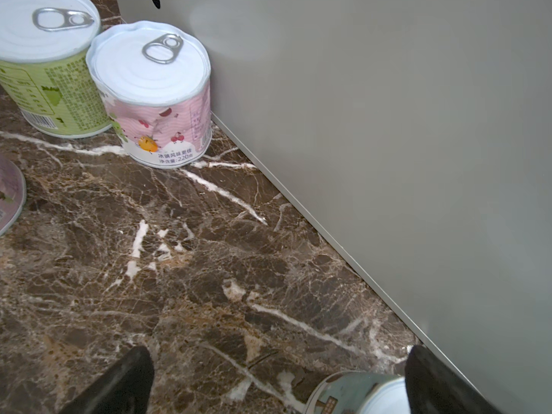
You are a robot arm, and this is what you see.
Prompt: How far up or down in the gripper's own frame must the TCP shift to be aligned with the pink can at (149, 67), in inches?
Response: For the arm to point straight at the pink can at (149, 67), its up/down shift in the gripper frame is 3.7 in up.

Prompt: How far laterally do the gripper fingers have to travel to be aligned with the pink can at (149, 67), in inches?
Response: The left/right displacement of the pink can at (149, 67) relative to the tool tip is 3.2 in left.

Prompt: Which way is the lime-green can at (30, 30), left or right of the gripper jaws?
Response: To bring the tool in line with the lime-green can at (30, 30), nudge it left.

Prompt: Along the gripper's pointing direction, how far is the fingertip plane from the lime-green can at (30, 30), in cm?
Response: The along-axis distance from the fingertips to the lime-green can at (30, 30) works out to 13.1 cm.

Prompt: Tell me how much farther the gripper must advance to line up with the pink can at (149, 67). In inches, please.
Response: The forward offset of the pink can at (149, 67) from the gripper's fingertips along the gripper's pointing direction is 5.1 in.

